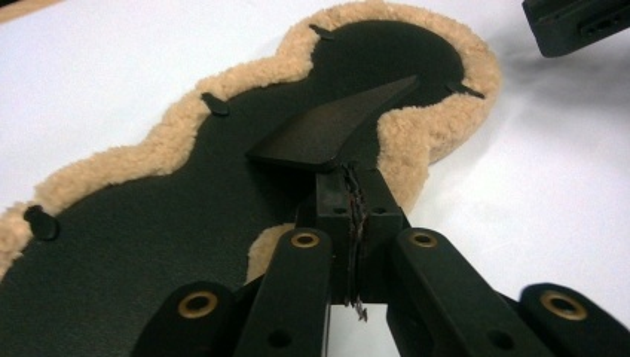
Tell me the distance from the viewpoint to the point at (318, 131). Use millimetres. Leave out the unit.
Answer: 120
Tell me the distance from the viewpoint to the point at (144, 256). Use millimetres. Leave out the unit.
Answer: 123
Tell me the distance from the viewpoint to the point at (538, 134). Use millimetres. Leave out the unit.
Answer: 190
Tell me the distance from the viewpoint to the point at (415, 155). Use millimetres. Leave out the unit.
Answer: 144
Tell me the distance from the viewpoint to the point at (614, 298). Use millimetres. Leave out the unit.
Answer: 136
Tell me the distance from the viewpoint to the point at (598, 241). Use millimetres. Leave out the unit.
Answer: 151
